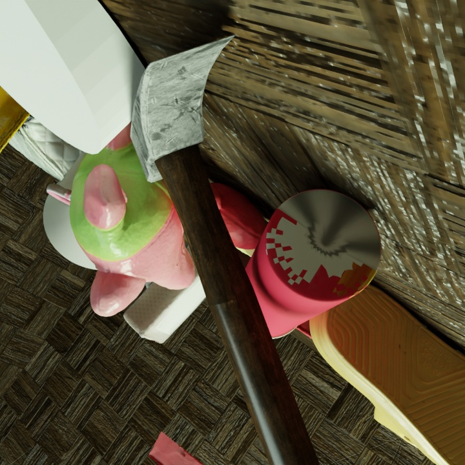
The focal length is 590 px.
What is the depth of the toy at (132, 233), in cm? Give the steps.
Edges: (123, 129), (183, 289)
Actual size ≈ 16.3 cm
Apparent size = sqrt((183 - 123)^2 + (289 - 129)^2) = 171 px
Depth = focal length * actual size / apparent size = 590 * 16.3 / 171 = 56.2 cm
